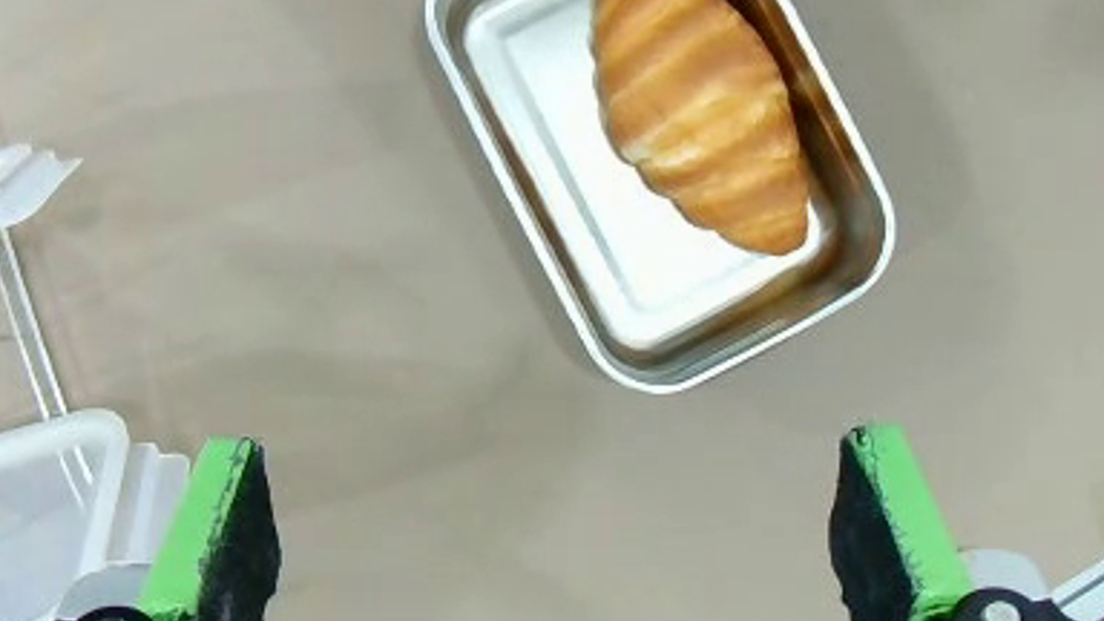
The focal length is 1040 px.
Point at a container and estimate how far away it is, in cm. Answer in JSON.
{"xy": [671, 303], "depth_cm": 42.7}
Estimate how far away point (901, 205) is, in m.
0.432
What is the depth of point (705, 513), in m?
0.422
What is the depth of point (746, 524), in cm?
42.1
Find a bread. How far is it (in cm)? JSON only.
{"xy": [688, 84], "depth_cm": 38.9}
